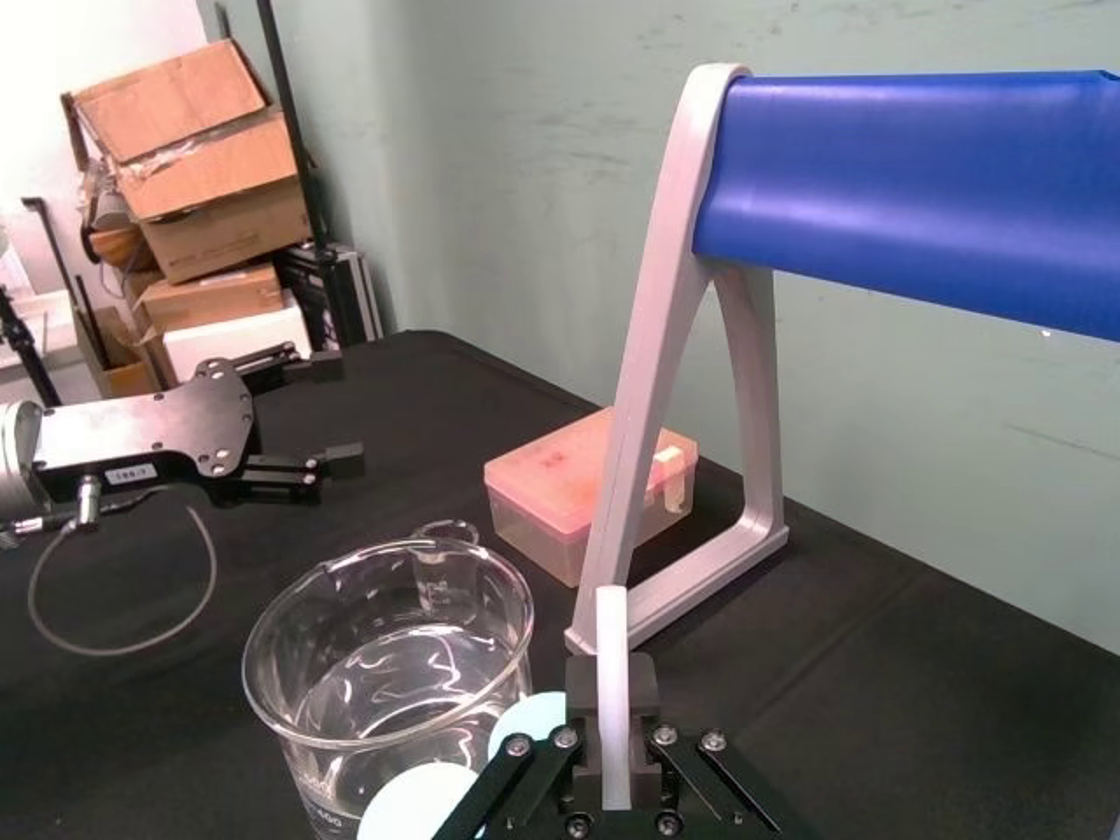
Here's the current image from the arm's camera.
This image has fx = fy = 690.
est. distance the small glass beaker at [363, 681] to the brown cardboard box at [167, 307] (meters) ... 1.56
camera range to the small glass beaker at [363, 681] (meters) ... 0.26
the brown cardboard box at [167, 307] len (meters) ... 0.29
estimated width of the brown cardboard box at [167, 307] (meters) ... 0.10
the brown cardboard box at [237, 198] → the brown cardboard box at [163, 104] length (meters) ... 0.23
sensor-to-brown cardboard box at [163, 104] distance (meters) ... 1.47
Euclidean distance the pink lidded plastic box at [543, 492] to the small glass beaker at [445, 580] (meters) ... 0.14
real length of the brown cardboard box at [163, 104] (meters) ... 0.35
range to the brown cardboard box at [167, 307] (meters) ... 1.53
